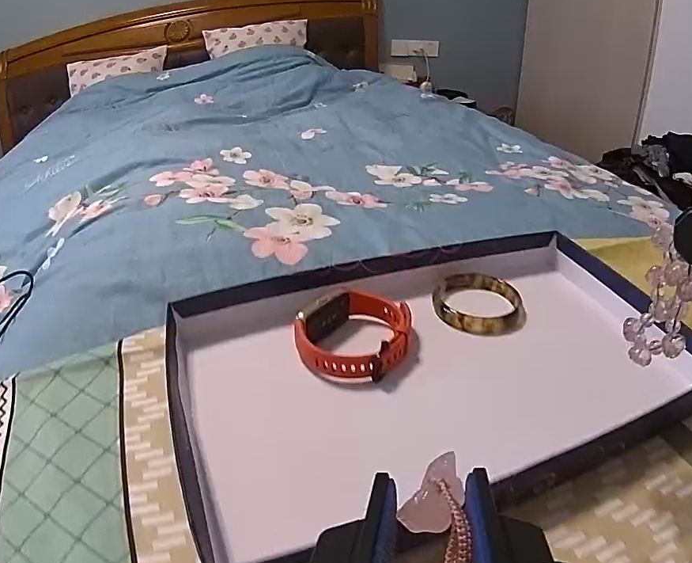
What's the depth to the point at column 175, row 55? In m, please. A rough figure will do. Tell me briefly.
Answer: About 1.8 meters from the camera.
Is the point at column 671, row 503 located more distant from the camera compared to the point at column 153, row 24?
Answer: No.
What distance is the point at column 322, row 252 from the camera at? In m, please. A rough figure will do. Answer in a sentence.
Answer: It's 0.5 meters away.
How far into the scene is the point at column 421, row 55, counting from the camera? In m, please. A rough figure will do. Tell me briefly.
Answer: 2.3 meters.
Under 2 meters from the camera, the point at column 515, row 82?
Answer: No.
